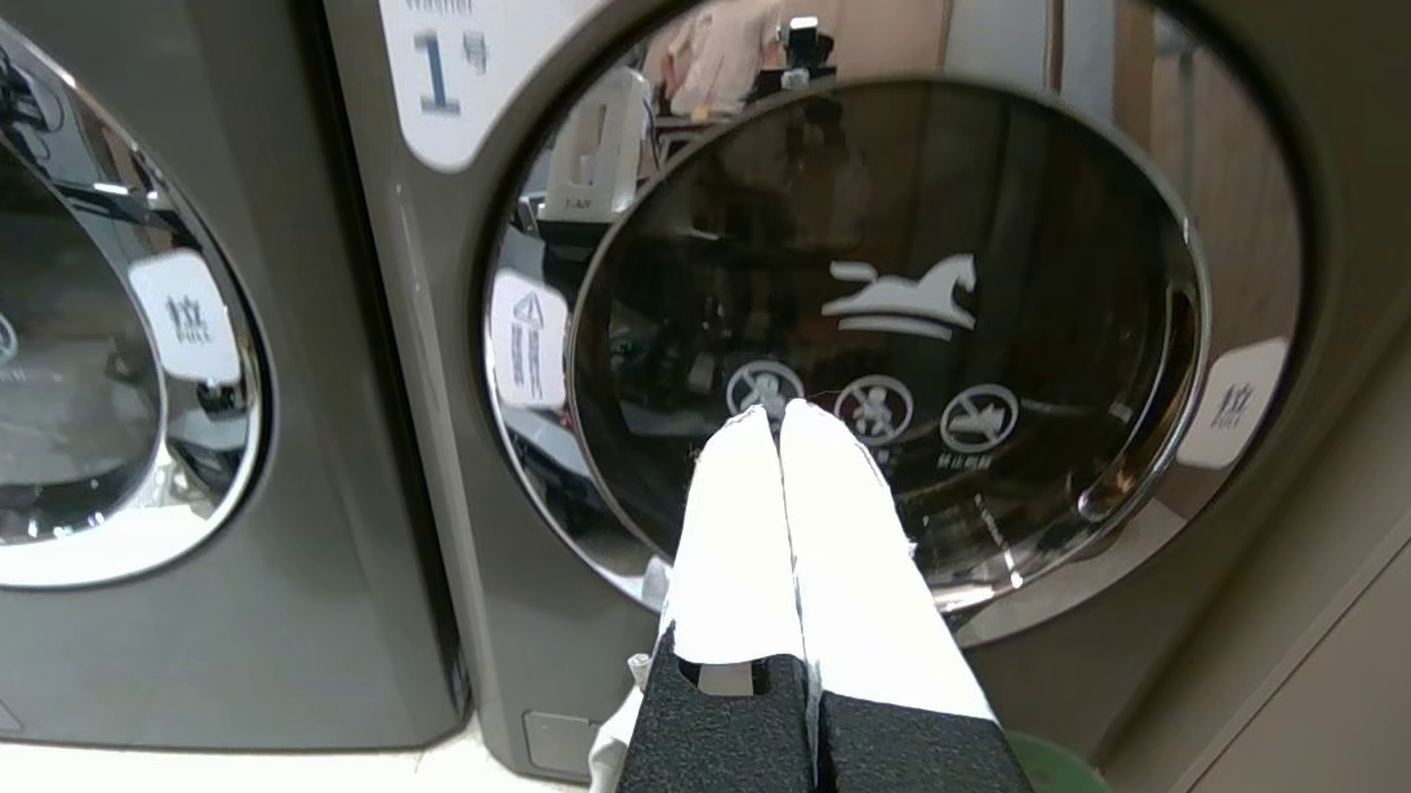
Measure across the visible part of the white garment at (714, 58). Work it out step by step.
Physical span ≈ 4.7 cm
Opposite edges: (671, 58), (764, 58)
Span in the image = 764 - 671 = 93 px
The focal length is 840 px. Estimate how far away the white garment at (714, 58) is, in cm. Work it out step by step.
Distance from the camera = focal length · physical span / span in the image = 840 · 4.7 / 93 = 42.5 cm
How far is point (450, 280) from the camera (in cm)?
52.8
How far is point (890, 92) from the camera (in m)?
0.44
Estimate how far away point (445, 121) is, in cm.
45.8
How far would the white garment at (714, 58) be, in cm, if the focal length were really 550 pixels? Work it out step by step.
Distance from the camera = focal length · physical span / span in the image = 550 · 4.7 / 93 = 27.8 cm
